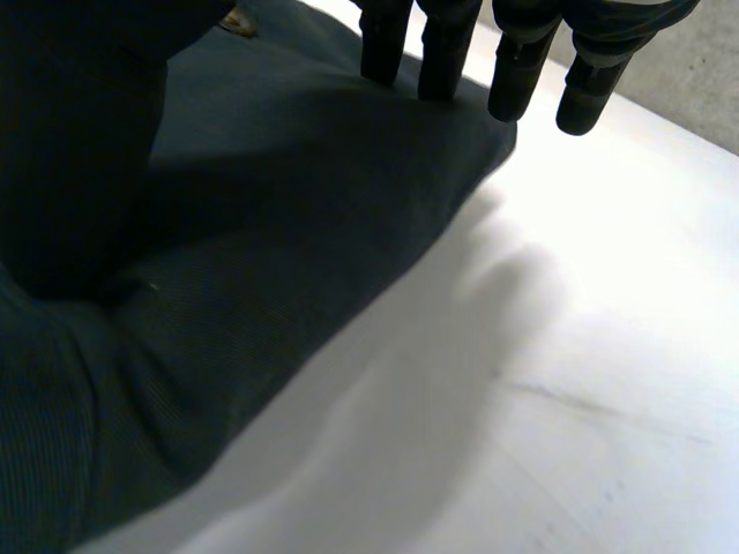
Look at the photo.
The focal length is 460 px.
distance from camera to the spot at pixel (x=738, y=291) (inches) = 10.1
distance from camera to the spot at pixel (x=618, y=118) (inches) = 18.4
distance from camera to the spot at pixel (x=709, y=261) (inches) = 10.8
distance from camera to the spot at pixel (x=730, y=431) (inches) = 7.0
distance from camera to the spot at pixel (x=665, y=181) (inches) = 14.1
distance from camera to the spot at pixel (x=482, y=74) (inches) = 17.6
